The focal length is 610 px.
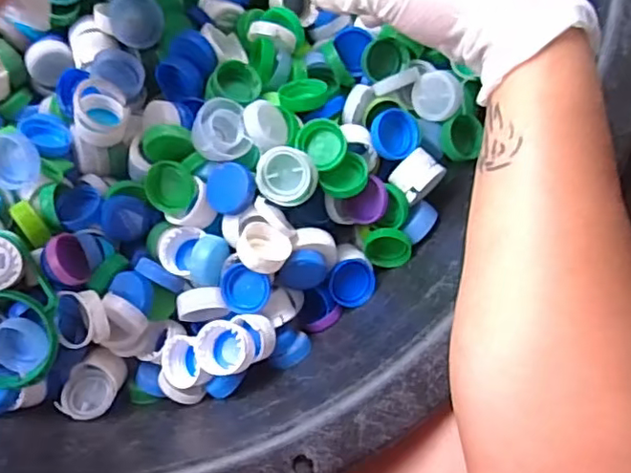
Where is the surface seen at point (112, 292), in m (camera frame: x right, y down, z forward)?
(-0.122, 0.036, 0.364)

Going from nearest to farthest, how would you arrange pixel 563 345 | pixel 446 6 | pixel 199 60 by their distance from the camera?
1. pixel 563 345
2. pixel 446 6
3. pixel 199 60

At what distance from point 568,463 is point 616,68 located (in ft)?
0.662

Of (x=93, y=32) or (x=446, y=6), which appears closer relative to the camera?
(x=446, y=6)

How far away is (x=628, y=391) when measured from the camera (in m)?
0.234

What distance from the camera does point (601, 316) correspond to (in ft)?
0.778

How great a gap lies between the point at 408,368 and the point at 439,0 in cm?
17.0

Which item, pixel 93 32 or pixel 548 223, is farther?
pixel 93 32

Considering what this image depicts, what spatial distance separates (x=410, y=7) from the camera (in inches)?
11.16

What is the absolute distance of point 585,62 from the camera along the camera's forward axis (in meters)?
0.263

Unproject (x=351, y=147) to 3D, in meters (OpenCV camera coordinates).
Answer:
(0.023, -0.055, 0.397)

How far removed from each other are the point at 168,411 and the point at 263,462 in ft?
0.347

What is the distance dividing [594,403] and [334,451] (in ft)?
0.409

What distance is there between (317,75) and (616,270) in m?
0.248

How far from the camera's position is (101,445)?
0.336m

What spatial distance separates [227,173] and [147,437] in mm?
162

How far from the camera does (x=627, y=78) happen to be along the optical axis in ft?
1.045

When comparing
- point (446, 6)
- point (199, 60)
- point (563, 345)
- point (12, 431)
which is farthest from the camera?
point (199, 60)

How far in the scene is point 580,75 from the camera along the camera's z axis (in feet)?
0.849

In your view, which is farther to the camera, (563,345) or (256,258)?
(256,258)

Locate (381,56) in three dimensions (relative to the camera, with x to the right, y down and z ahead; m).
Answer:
(0.044, -0.116, 0.416)

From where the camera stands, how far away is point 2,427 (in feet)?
1.146

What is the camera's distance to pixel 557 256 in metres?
0.245
